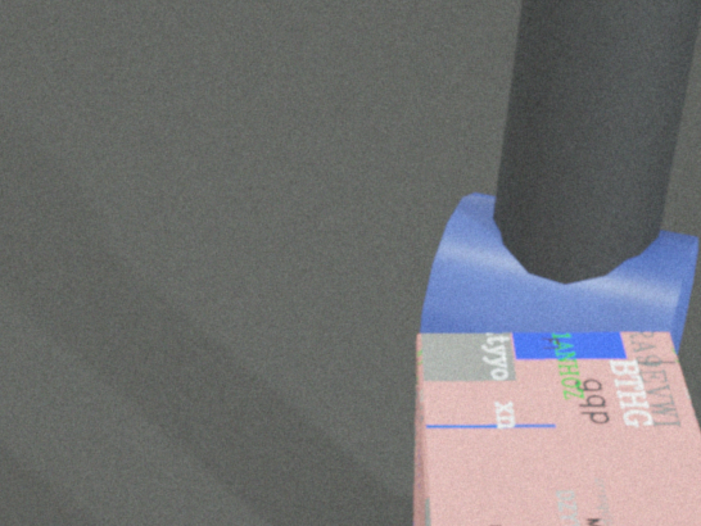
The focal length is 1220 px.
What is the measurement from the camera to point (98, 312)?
0.712 metres

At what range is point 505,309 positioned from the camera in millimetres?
370

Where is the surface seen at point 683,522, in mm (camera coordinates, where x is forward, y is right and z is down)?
(215, 59, 46)

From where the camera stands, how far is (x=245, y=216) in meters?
0.790

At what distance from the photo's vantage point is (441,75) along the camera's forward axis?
945mm

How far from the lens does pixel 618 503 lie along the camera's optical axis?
0.219 metres

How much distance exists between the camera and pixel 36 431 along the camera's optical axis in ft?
2.072

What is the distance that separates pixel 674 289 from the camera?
1.176 feet

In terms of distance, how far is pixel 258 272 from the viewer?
29.15 inches

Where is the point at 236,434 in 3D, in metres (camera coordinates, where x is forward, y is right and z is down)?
(0.627, -0.058, 0.088)

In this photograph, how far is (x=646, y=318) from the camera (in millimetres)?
357
